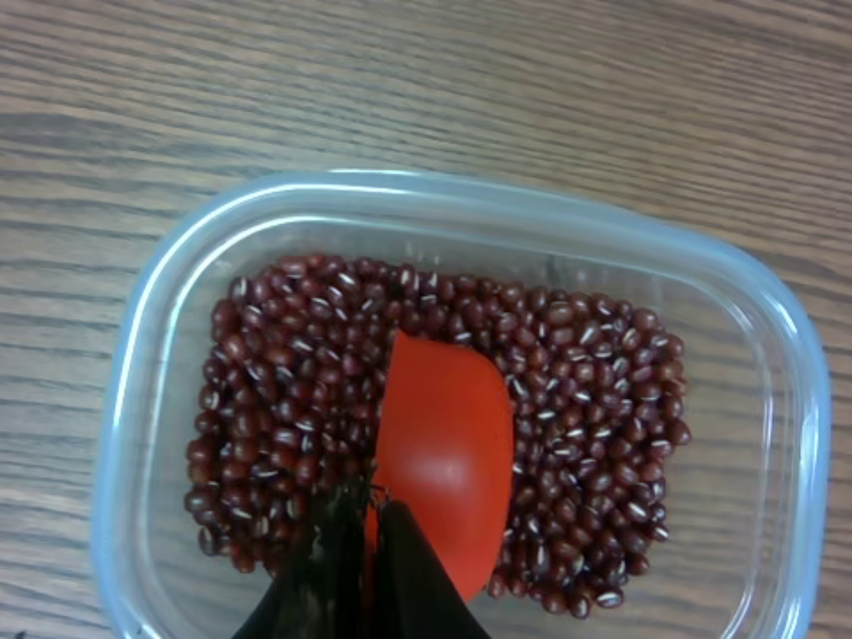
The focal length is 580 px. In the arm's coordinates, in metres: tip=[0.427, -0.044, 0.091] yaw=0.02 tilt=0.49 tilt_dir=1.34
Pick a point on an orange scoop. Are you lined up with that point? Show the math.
Orange scoop: pixel (446, 409)
Where the gripper would land: (347, 453)
Error right in the image ≈ 0.016 m
Error up in the image ≈ 0.017 m
Image right, in the arm's axes = (cos(yaw), sin(yaw)) = (cos(0.02), sin(0.02)) = (1.000, 0.020)
Image up, in the arm's axes = (-sin(yaw), cos(yaw)) = (-0.020, 1.000)
Move = error right * image right + error up * image up = 0.016 * (1.000, 0.020) + 0.017 * (-0.020, 1.000) = (0.016, 0.017) m
New position = tip + move = (0.427, -0.044) + (0.016, 0.017) = (0.443, -0.027) m
Distance to move = sqrt(0.016^2 + 0.017^2) = 0.023 m
Lined up (within 0.02 m)? 0.023 >= 0.02, so no
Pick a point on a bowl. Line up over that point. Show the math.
Bowl: pixel (726, 586)
Where the gripper would land: (347, 453)
Error right in the image ≈ 0.138 m
Error up in the image ≈ -0.057 m
Image right, in the arm's axes = (cos(yaw), sin(yaw)) = (cos(0.02), sin(0.02)) = (1.000, 0.020)
Image up, in the arm's axes = (-sin(yaw), cos(yaw)) = (-0.020, 1.000)
Move = error right * image right + error up * image up = 0.138 * (1.000, 0.020) + (-0.057) * (-0.020, 1.000) = (0.139, -0.054) m
New position = tip + move = (0.427, -0.044) + (0.139, -0.054) = (0.566, -0.098) m
Distance to move = sqrt(0.139^2 + (-0.054)^2) = 0.149 m
Lined up already (within 0.02 m)? 0.149 >= 0.02, so no
